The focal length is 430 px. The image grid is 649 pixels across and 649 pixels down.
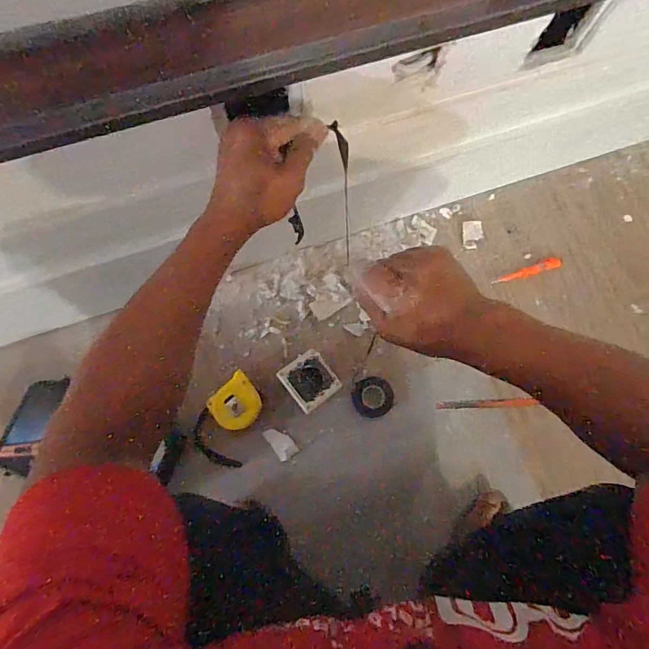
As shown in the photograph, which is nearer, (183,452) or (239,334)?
(183,452)

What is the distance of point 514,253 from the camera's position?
0.787 meters

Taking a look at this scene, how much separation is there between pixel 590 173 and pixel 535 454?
0.536 meters

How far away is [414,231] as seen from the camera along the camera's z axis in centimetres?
78.7

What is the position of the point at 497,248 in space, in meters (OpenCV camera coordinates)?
(0.314, -0.137, 0.790)

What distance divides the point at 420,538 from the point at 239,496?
28.7cm

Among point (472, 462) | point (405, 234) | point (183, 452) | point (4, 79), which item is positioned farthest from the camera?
point (405, 234)

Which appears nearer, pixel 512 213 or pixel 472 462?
pixel 472 462

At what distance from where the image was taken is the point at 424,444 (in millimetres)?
714

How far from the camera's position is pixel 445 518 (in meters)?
0.683

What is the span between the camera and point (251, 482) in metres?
0.681

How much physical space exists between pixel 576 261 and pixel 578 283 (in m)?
0.039

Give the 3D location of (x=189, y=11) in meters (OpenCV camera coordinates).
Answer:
(-0.133, -0.307, 0.426)

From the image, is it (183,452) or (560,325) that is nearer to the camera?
(183,452)

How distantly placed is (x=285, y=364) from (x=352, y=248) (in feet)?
0.810

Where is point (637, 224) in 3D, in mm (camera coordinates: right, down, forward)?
(582, -187, 806)

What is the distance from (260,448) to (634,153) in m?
0.890

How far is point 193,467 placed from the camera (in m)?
0.654

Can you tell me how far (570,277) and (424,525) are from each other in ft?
1.612

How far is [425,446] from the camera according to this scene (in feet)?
2.339

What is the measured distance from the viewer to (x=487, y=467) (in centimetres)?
71.4

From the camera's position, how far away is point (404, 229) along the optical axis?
79.0 centimetres

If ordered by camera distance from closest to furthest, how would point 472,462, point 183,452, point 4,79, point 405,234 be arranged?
point 4,79 < point 183,452 < point 472,462 < point 405,234
